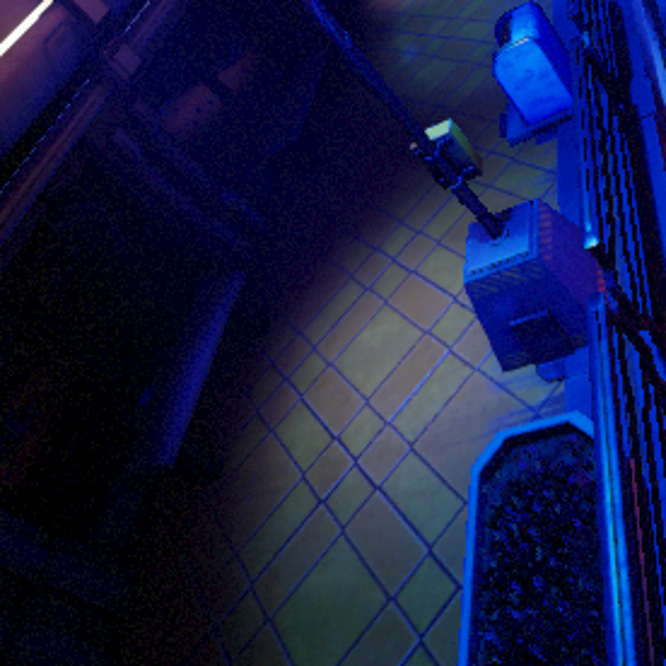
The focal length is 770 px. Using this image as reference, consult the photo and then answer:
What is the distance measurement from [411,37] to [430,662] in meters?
9.77

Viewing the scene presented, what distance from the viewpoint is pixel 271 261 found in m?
10.9

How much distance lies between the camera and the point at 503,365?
6864 millimetres

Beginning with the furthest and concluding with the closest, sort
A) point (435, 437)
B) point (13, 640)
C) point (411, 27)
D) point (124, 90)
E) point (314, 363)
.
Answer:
point (411, 27) → point (124, 90) → point (314, 363) → point (13, 640) → point (435, 437)

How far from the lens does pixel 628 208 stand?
21.3 ft

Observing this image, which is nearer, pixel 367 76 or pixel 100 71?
pixel 367 76

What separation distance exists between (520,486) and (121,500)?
5.13 m

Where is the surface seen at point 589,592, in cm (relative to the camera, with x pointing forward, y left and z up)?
(450, -145, -138)

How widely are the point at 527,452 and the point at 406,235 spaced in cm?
428

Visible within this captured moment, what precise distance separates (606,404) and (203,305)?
6.31 metres

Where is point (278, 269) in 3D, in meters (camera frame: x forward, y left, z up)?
(10.60, 0.66, 0.92)

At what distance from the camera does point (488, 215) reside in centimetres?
614

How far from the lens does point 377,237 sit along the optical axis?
9.50 m

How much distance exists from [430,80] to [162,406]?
19.4ft

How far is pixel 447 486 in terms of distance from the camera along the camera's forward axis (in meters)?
6.68

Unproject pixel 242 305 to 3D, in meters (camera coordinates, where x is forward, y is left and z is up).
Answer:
(9.62, 1.01, 0.41)

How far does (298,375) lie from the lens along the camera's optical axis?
29.3ft

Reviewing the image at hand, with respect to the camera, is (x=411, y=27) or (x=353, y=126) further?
(x=411, y=27)

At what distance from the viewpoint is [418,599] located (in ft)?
20.7

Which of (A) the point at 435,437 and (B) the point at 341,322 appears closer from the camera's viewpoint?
(A) the point at 435,437

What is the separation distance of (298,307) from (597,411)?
5969 mm

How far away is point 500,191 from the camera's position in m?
8.42

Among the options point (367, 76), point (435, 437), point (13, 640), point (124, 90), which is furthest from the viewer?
point (124, 90)
